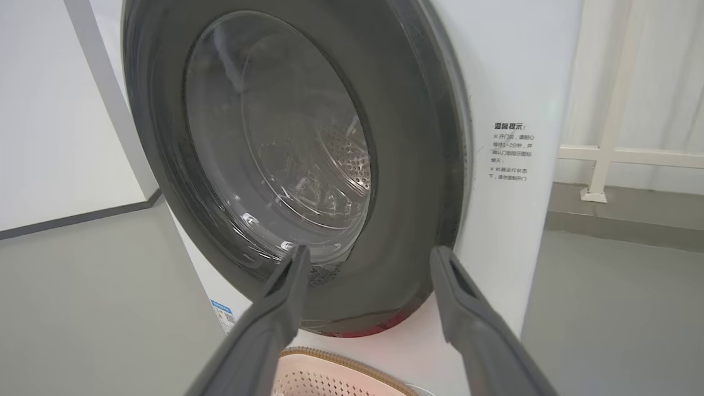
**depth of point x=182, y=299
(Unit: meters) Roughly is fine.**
0.94 m.

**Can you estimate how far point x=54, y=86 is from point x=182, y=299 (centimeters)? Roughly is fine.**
107 cm.

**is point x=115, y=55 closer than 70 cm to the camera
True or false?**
True.

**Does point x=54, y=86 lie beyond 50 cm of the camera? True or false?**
True.

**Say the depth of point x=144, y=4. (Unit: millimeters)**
357 mm.

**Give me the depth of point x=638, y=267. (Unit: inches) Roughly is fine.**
32 in.

